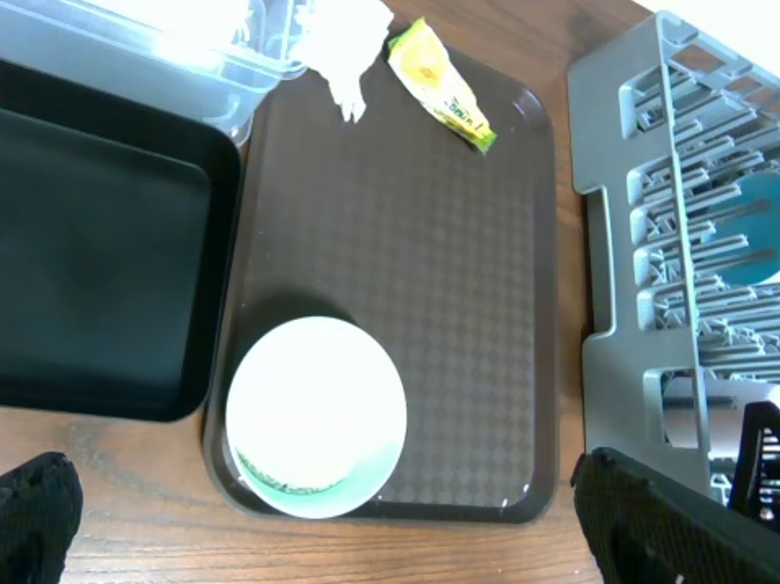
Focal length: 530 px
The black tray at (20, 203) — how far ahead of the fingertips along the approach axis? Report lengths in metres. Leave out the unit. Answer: 0.235
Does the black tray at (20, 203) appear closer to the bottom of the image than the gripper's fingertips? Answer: no
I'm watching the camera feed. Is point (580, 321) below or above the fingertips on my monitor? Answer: above
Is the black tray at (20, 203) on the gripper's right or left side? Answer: left
